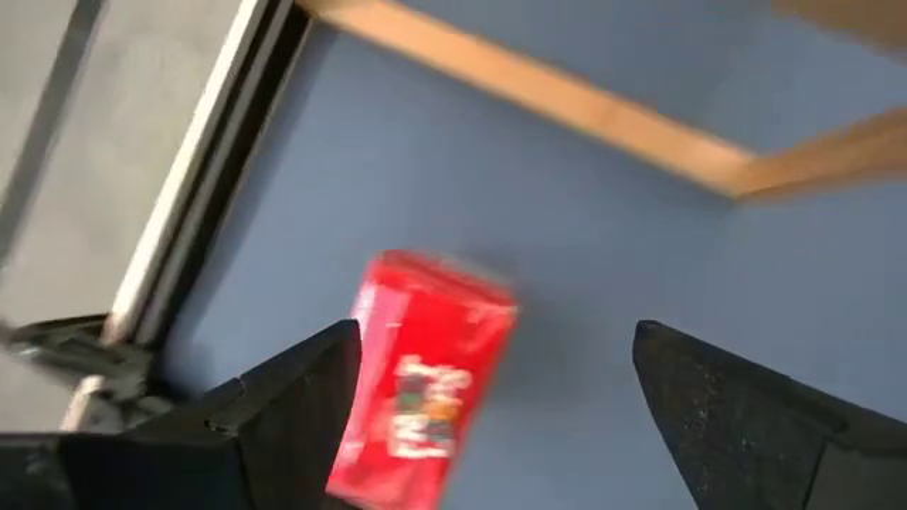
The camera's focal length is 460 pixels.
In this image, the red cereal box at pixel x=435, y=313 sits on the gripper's left.
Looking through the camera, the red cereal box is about 13.0 centimeters away.
